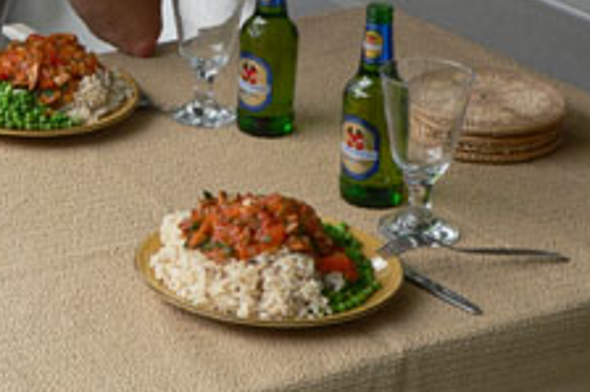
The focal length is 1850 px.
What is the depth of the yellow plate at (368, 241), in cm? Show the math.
Opposite edges: (142, 280), (402, 273)
Actual span: about 25.5 cm
Span in pixels = sqrt((402 - 142)^2 + (280 - 273)^2) = 260 px
Distance from the camera = focal length * actual span / span in pixels = 1850 * 25.5 / 260 = 181.4 cm
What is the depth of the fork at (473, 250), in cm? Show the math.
Opposite edges: (378, 249), (567, 255)
Actual span: about 18.8 cm
Span in pixels = sqrt((567 - 378)^2 + (255 - 249)^2) = 189 px
Distance from the camera = focal length * actual span / span in pixels = 1850 * 18.8 / 189 = 184.0 cm
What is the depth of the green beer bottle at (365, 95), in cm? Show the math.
Opposite edges: (368, 3), (381, 210)
Actual span: about 21.9 cm
Span in pixels = sqrt((381 - 368)^2 + (210 - 3)^2) = 207 px
Distance from the camera = focal length * actual span / span in pixels = 1850 * 21.9 / 207 = 195.7 cm
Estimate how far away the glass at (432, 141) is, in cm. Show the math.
Opposite edges: (428, 57), (425, 245)
Actual span: about 19.3 cm
Span in pixels = sqrt((428 - 425)^2 + (245 - 57)^2) = 188 px
Distance from the camera = focal length * actual span / span in pixels = 1850 * 19.3 / 188 = 189.9 cm
